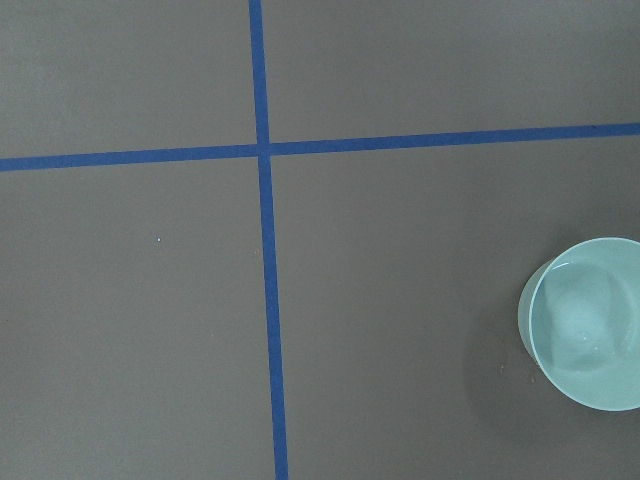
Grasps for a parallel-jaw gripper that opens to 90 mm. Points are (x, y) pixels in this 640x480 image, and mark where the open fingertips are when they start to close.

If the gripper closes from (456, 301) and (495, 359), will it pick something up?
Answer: No

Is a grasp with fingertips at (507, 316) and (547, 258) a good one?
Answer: No

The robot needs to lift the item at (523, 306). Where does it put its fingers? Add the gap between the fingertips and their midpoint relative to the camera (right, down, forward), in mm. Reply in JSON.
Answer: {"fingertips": [[501, 293], [540, 302]], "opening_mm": 31, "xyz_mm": [154, 43, 356]}

